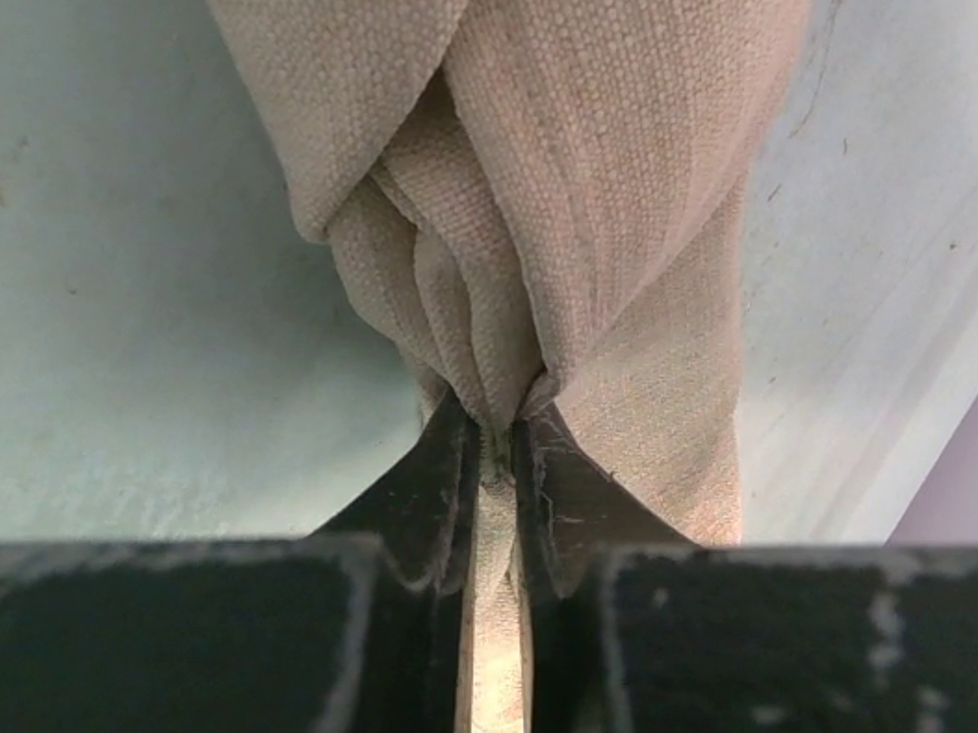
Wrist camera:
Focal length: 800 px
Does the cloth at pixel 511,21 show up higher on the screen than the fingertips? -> yep
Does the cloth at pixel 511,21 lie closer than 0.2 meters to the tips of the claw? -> yep
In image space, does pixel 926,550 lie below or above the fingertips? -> below
